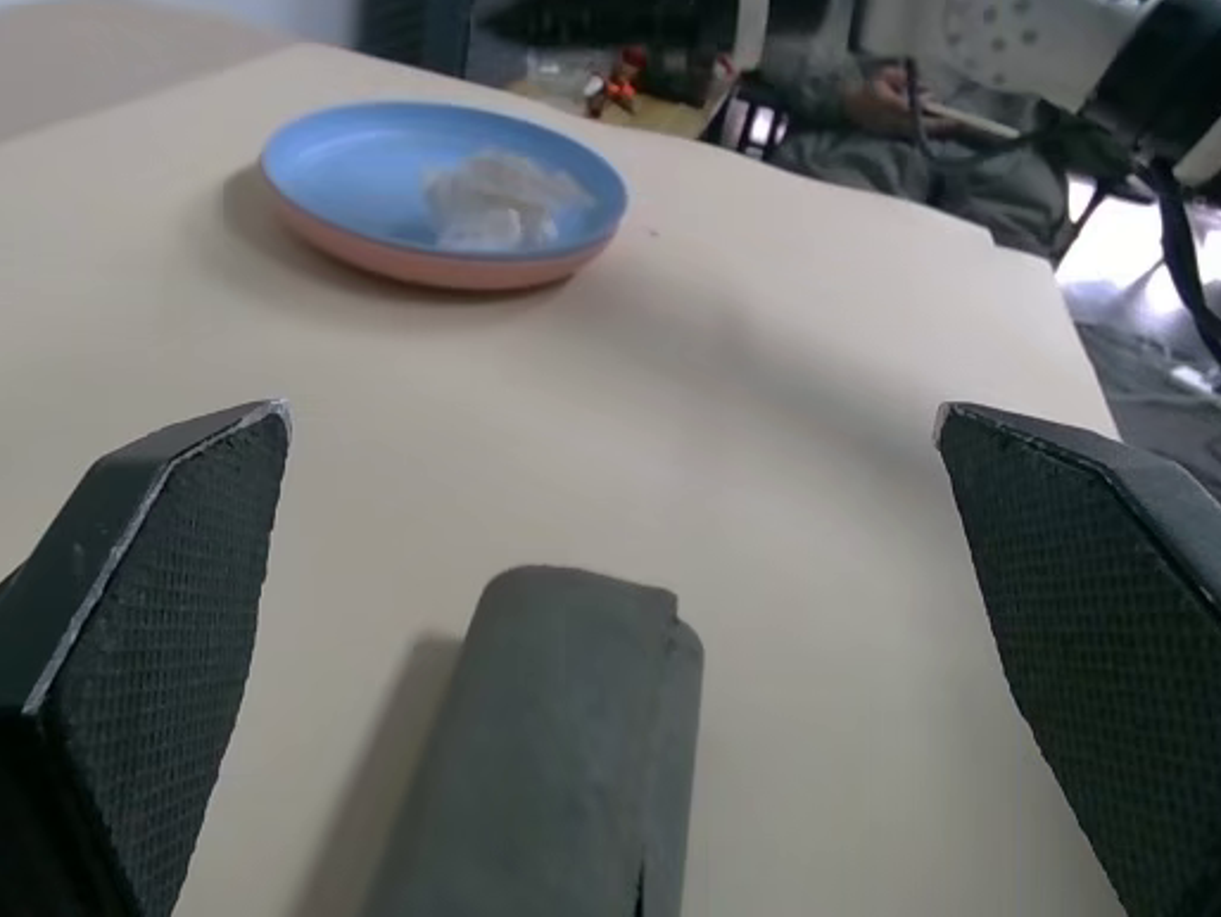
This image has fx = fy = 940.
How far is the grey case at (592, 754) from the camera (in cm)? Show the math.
Physical span ≈ 6.0 cm
Opposite edges: (431, 738), (691, 764)
Apparent span = √((691 − 431)² + (764 − 738)²) = 261 px
Distance from the camera = focal length × physical span / apparent span = 940 × 6.0 / 261 = 21.6 cm
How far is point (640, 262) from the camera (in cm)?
51.6
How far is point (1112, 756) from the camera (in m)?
0.072
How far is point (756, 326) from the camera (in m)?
0.471
